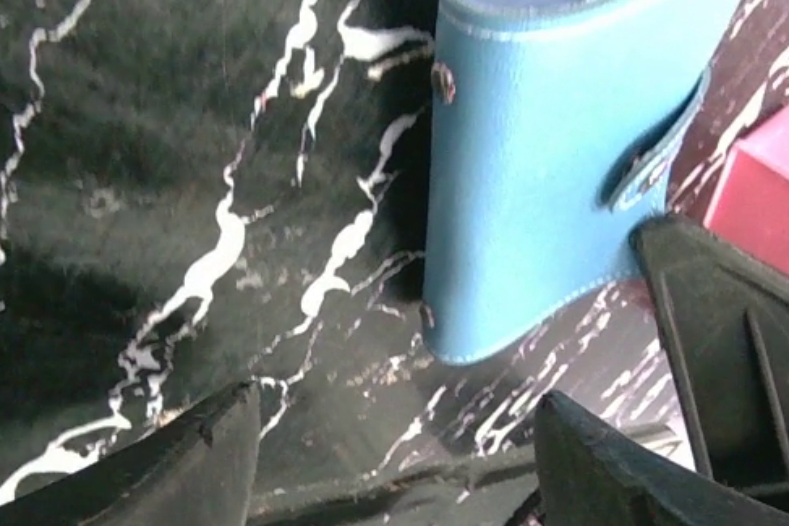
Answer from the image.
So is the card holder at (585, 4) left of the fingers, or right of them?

right

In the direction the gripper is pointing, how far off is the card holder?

2.5cm

